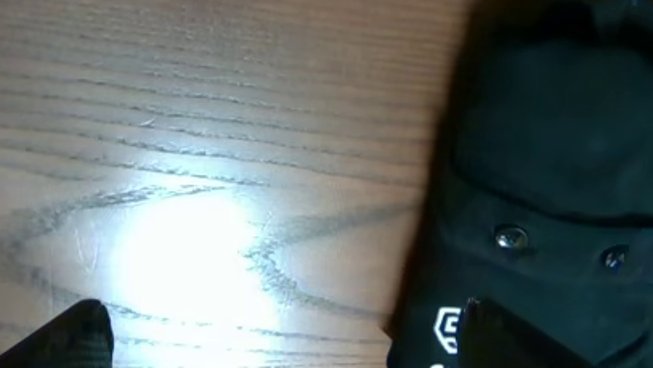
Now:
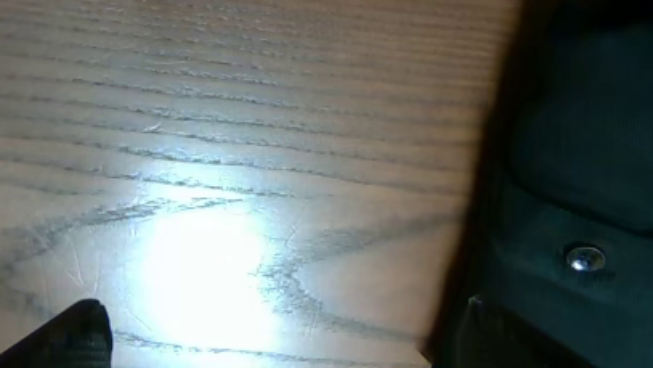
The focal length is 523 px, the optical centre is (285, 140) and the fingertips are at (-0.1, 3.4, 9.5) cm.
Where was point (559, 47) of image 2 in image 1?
[496, 57]
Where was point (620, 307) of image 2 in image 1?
[542, 280]
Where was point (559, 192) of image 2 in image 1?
[490, 181]
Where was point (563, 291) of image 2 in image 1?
[494, 266]
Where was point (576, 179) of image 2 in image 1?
[504, 169]
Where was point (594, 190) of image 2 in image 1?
[518, 179]
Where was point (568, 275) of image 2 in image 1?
[498, 252]
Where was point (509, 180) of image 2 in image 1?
[453, 172]
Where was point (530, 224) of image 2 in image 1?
[467, 208]
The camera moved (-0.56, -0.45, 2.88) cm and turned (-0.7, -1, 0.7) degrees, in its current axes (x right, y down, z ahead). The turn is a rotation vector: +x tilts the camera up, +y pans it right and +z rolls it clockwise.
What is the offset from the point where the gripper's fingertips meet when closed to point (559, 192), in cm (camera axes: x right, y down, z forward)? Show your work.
Same point in image 1: (490, 181)
Lens distortion: small
Without the rotation = (490, 181) rotated by (0.7, 1, -0.7) degrees = (501, 172)
Parallax in x = 501 − 559 = -58 px
Pixels from centre = 501 − 285 = 216 px
Depth = (focal length × move right − pixels from centre × move ahead) / parallax = (523 × (-0.56) − 216 × 2.88) / (-58) = (-292.88 − 622.08) / (-58) = -914.96 / (-58) = 15.8 cm
Right of the camera = (x − centre x) × depth / focal length = (559 − 285) × 15.8 / 523 = 8.3 cm
Down from the camera = (y − centre y) × depth / focal length = (192 − 140) × 15.8 / 523 = 1.6 cm
From the fingertips = (right, down, depth) − fingertips = (8.3, 1.6, 15.8) − (-0.1, 3.4, 9.5) = (8.4, -1.8, 6.3) cm
Would closing now pinch that exact spot? no
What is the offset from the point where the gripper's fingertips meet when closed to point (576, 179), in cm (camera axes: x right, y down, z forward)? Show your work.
Same point in image 1: (504, 169)
Lens distortion: small
Without the rotation = (504, 169) rotated by (0.7, 1, -0.7) degrees = (515, 160)
Parallax in x = 515 − 576 = -61 px
Pixels from centre = 515 − 285 = 230 px
Depth = (focal length × move right − pixels from centre × move ahead) / parallax = (523 × (-0.56) − 230 × 2.88) / (-61) = (-292.88 − 662.4) / (-61) = -955.28 / (-61) = 15.7 cm
Right of the camera = (x − centre x) × depth / focal length = (576 − 285) × 15.7 / 523 = 8.7 cm
Down from the camera = (y − centre y) × depth / focal length = (179 − 140) × 15.7 / 523 = 1.2 cm
From the fingertips = (right, down, depth) − fingertips = (8.7, 1.2, 15.7) − (-0.1, 3.4, 9.5) = (8.8, -2.2, 6.2) cm
Would closing now pinch that exact spot? no
